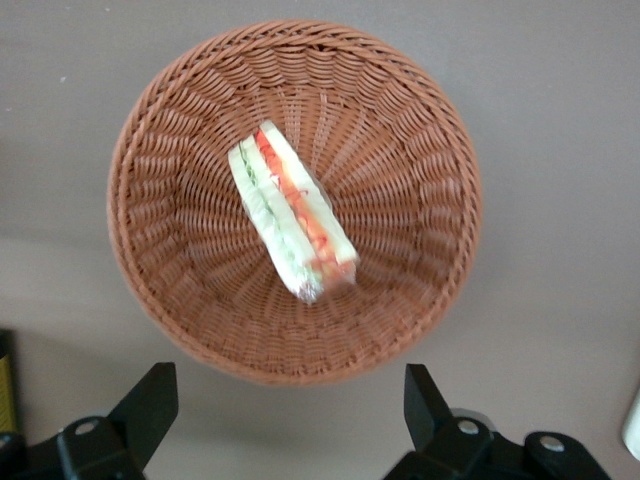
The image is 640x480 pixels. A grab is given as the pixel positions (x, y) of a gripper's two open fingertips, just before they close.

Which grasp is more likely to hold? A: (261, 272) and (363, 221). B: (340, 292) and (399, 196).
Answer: A

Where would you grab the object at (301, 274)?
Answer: [[266, 275], [355, 214]]

